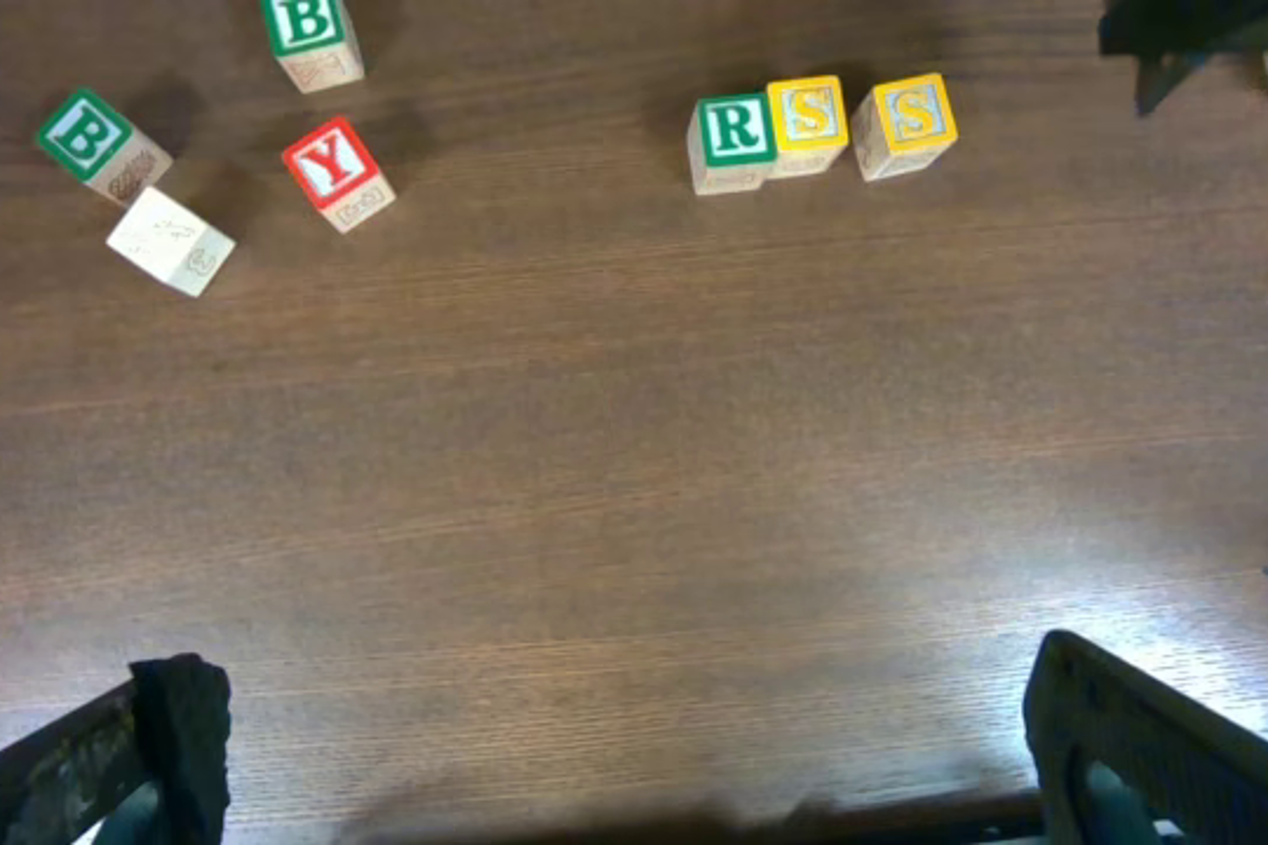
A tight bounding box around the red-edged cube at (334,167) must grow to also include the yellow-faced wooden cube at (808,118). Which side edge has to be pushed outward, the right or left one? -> right
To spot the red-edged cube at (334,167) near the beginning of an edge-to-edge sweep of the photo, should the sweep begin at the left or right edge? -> left
